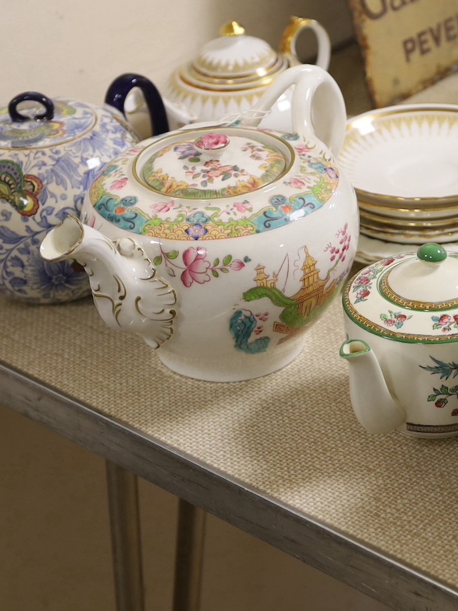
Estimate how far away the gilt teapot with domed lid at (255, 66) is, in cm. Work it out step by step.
Edges: (175, 70), (327, 69)
Physical span: about 16.5 cm
Span in the image = sqrt((327 - 175)^2 + (70 - 69)^2) = 152 px
Focal length: about 910 px
Distance = focal length * physical span / span in the image = 910 * 16.5 / 152 = 98.8 cm
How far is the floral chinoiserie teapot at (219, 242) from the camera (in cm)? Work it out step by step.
Edges: (339, 89), (105, 324)
Physical span: about 25.0 cm
Span in the image = sqrt((339 - 105)^2 + (324 - 89)^2) = 332 px
Distance = focal length * physical span / span in the image = 910 * 25.0 / 332 = 68.5 cm
